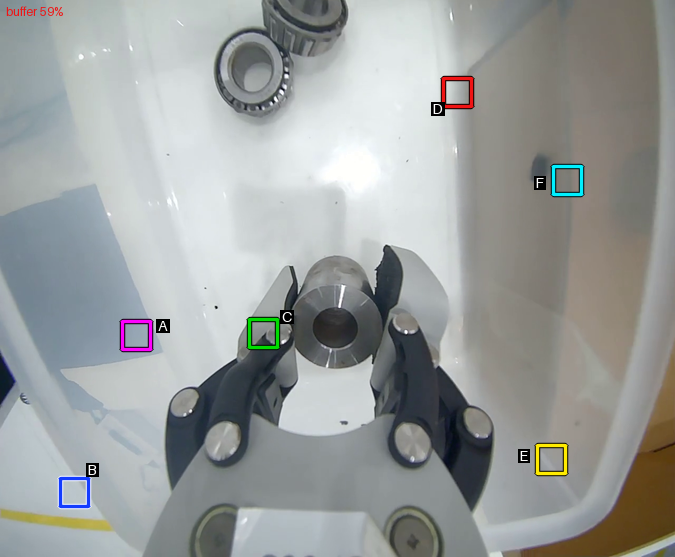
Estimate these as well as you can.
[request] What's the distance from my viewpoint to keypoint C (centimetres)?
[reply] about 9.1 centimetres
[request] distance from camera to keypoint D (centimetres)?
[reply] about 12.4 centimetres
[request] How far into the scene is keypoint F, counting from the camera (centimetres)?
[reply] about 7.6 centimetres
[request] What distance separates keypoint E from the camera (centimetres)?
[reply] about 10.0 centimetres
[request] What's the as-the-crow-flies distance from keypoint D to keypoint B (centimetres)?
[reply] about 51.3 centimetres
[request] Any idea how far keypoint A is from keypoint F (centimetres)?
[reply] about 25.1 centimetres
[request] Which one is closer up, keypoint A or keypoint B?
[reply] keypoint A
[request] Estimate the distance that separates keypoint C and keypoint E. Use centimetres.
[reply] about 13.7 centimetres
